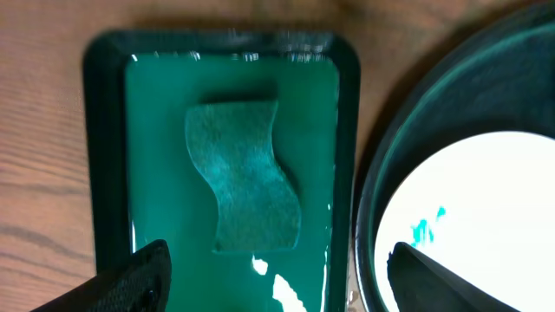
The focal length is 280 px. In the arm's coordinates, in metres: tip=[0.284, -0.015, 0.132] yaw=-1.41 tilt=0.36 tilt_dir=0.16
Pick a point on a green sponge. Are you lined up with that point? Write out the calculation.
Green sponge: pixel (244, 177)
Going straight down, the gripper lands at: (278, 184)
Offset right in the picture ≈ -0.025 m
Offset up in the picture ≈ 0.006 m
Picture right, in the arm's axes = (cos(yaw), sin(yaw)) = (cos(-1.41), sin(-1.41)) = (0.160, -0.987)
Picture up, in the arm's axes = (-sin(yaw), cos(yaw)) = (0.987, 0.160)
Move = offset right · picture right + offset up · picture up = -0.025 · (0.160, -0.987) + 0.006 · (0.987, 0.160) = (0.002, 0.026) m
Target = tip + move = (0.284, -0.015) + (0.002, 0.026) = (0.286, 0.011) m
Distance to move = √(0.002² + 0.026²) = 0.026 m
Lined up (within 0.02 m)? 0.026 ≥ 0.02, so no
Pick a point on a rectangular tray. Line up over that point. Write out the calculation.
Rectangular tray: pixel (108, 156)
Going straight down, the gripper lands at: (278, 184)
Offset right in the picture ≈ -0.133 m
Offset up in the picture ≈ 0.021 m
Picture right, in the arm's axes = (cos(yaw), sin(yaw)) = (cos(-1.41), sin(-1.41)) = (0.160, -0.987)
Picture up, in the arm's axes = (-sin(yaw), cos(yaw)) = (0.987, 0.160)
Move = offset right · picture right + offset up · picture up = -0.133 · (0.160, -0.987) + 0.021 · (0.987, 0.160) = (-0.001, 0.135) m
Target = tip + move = (0.284, -0.015) + (-0.001, 0.135) = (0.283, 0.120) m
Distance to move = √((-0.001)² + 0.135²) = 0.135 m
Lined up before moving (within 0.02 m)? 0.135 ≥ 0.02, so no
